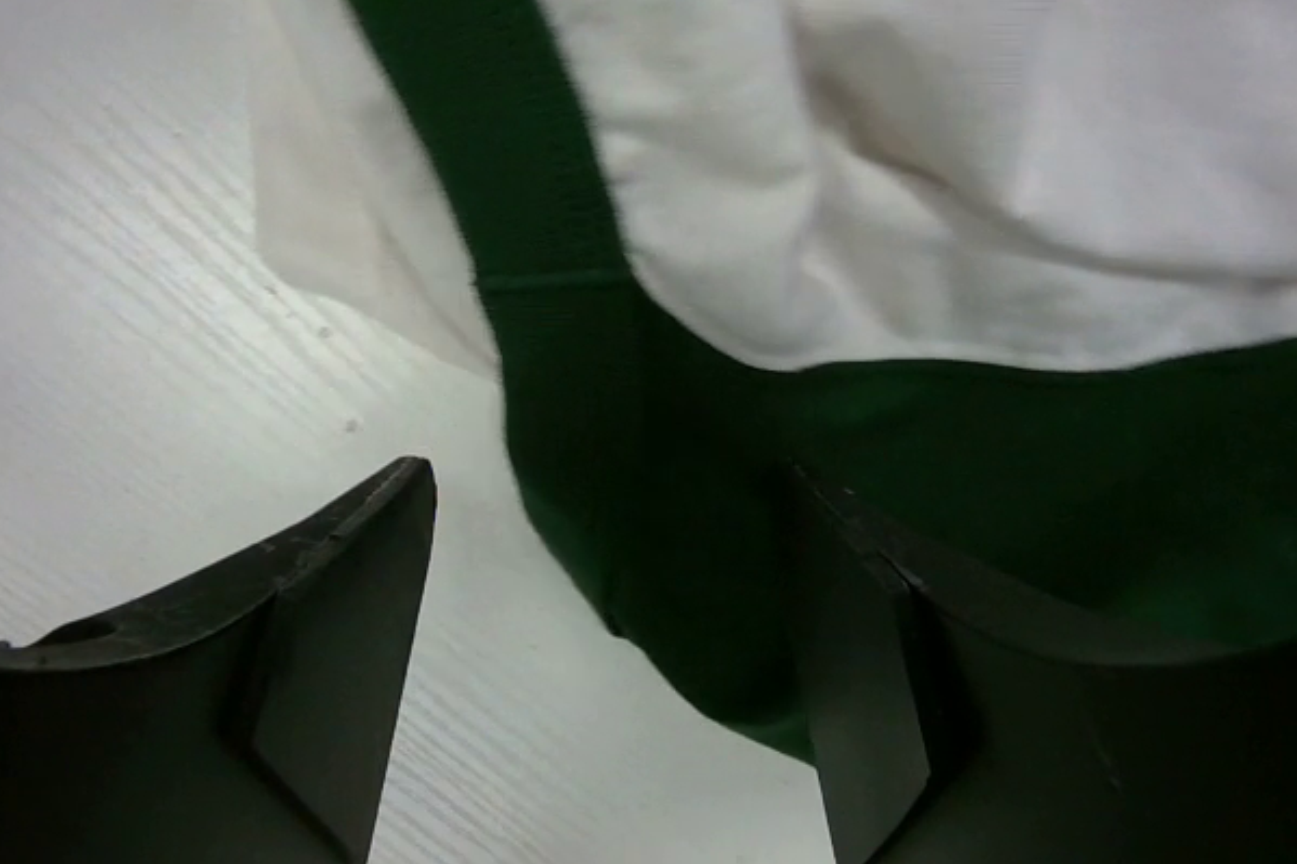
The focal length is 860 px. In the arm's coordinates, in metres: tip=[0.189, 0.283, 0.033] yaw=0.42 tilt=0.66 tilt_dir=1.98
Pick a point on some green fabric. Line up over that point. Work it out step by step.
Green fabric: at (1137, 492)
Where the gripper would land: (599, 465)
Gap right in the image ~ 0.102 m
Gap up in the image ~ -0.008 m
Image right, in the arm's axes = (cos(yaw), sin(yaw)) = (cos(0.42), sin(0.42)) = (0.913, 0.408)
Image up, in the arm's axes = (-sin(yaw), cos(yaw)) = (-0.408, 0.913)
Move = gap right * image right + gap up * image up = 0.102 * (0.913, 0.408) + (-0.008) * (-0.408, 0.913) = (0.096, 0.034) m
Goal = tip + move = (0.189, 0.283) + (0.096, 0.034) = (0.285, 0.317) m
Length of the move = sqrt(0.096**2 + 0.034**2) = 0.102 m
Lined up to begin with (within 0.02 m)? 0.102 >= 0.02, so no
